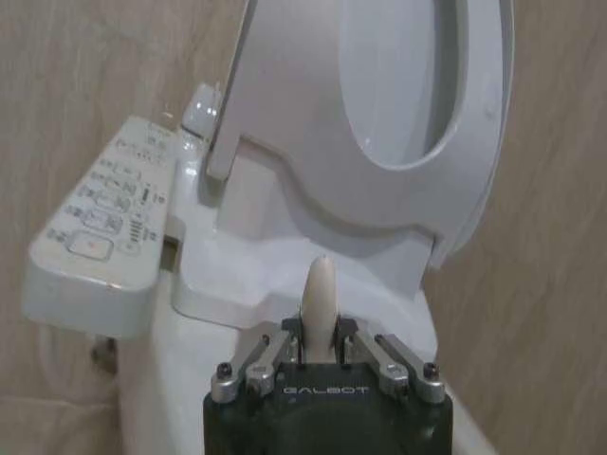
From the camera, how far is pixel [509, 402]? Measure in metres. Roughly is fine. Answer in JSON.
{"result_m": 0.63}
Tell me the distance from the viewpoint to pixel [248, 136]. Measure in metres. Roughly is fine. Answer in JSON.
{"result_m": 0.34}
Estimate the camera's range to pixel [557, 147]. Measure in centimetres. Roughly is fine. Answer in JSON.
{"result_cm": 66}
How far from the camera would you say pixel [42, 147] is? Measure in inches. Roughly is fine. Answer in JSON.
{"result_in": 21}
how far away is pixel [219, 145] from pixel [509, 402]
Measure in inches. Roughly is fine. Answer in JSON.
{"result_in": 27}
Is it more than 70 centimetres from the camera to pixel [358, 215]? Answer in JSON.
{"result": false}
